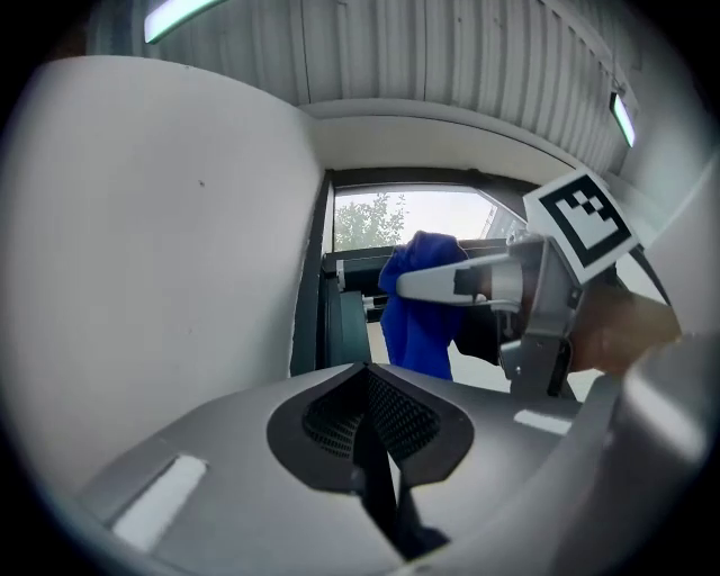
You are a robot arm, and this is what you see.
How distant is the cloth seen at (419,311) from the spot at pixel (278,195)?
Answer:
I get 0.235 metres.
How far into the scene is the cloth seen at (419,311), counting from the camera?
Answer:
0.148 metres or so.
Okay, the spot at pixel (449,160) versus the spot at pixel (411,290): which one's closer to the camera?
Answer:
the spot at pixel (411,290)
